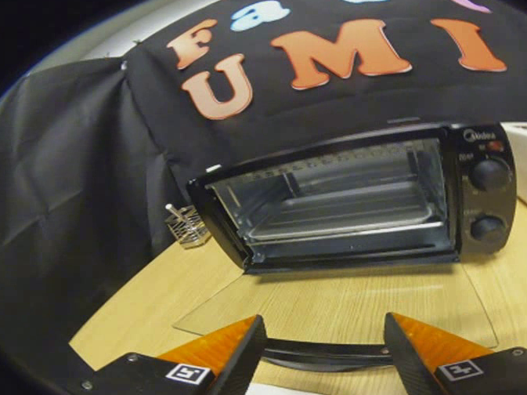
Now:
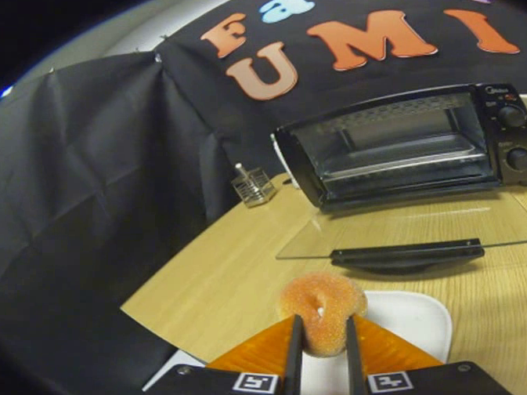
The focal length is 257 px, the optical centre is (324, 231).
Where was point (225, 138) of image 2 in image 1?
[174, 159]
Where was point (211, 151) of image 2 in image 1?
[159, 174]
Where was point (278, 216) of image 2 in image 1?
[213, 263]
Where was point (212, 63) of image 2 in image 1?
[171, 75]
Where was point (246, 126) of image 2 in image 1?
[197, 147]
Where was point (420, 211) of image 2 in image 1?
[357, 286]
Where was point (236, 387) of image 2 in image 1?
on the gripper
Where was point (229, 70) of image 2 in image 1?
[184, 84]
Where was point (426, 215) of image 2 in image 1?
[363, 292]
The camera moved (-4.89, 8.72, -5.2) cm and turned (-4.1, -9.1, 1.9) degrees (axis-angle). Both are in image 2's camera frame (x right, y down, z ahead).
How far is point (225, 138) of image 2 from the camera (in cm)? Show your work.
In image 1: (174, 159)
Lens distortion: too large to triangulate
Depth by eye ~ 102.1 cm
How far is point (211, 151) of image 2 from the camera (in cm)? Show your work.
In image 1: (159, 174)
Lens distortion: too large to triangulate
Depth by eye ~ 104.8 cm
